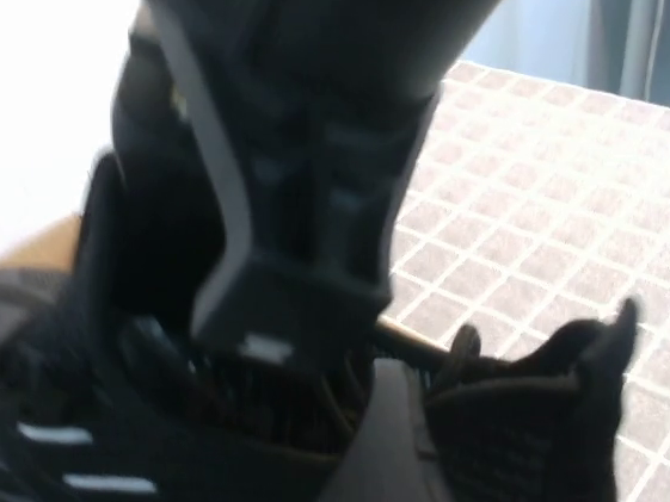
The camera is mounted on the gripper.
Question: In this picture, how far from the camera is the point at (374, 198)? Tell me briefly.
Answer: 11.5 cm, roughly.

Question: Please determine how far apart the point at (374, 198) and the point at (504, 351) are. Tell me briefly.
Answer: That's roughly 41.5 cm.

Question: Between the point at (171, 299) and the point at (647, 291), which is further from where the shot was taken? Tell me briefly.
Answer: Probably the point at (647, 291).

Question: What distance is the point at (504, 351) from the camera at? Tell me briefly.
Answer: Around 50.7 cm.

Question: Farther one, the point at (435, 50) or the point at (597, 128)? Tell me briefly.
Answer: The point at (597, 128), I'd say.

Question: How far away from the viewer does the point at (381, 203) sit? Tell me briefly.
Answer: Maybe 11.6 cm.

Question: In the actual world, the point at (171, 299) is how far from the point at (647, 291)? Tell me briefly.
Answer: 45.7 cm or so.

